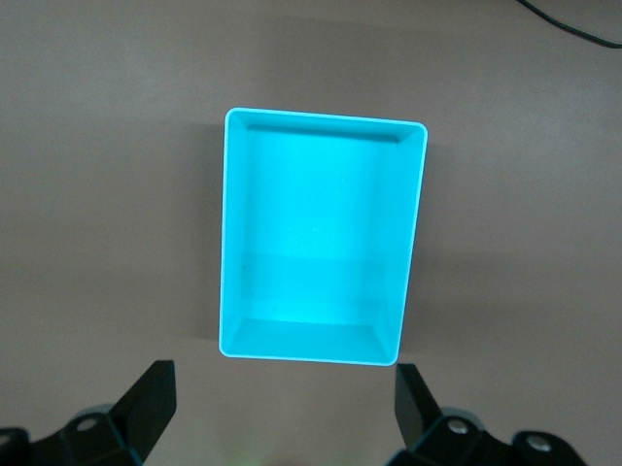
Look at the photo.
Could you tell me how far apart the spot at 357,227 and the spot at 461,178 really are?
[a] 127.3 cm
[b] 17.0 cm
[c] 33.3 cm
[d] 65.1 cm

b

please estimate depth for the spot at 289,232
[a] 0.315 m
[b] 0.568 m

b

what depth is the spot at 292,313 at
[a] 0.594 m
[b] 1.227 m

a

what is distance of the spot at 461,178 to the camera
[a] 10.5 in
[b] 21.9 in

b

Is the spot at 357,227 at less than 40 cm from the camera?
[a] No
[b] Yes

a

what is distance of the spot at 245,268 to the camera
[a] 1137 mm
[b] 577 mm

b

